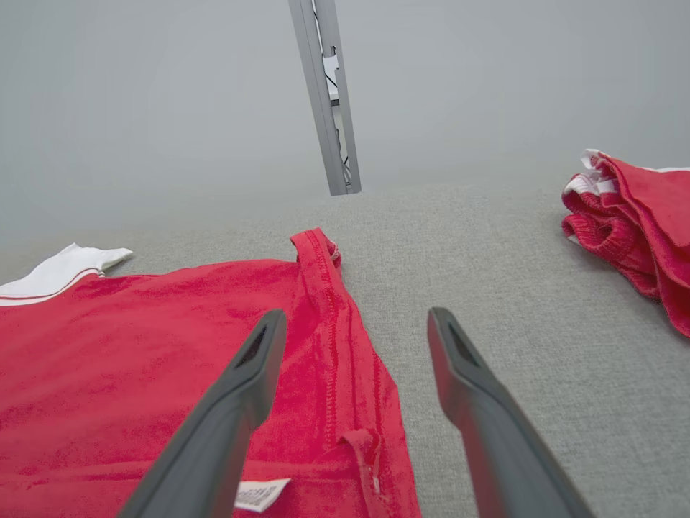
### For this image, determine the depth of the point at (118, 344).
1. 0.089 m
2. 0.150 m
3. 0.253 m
3.

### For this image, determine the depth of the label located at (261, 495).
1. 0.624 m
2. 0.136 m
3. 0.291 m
2.

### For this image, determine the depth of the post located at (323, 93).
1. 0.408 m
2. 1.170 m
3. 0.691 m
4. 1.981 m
3.

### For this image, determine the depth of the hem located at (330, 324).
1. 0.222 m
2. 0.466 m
1.

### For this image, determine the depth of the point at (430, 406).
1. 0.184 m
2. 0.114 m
1.

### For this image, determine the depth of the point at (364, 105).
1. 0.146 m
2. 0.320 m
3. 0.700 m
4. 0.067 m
3.

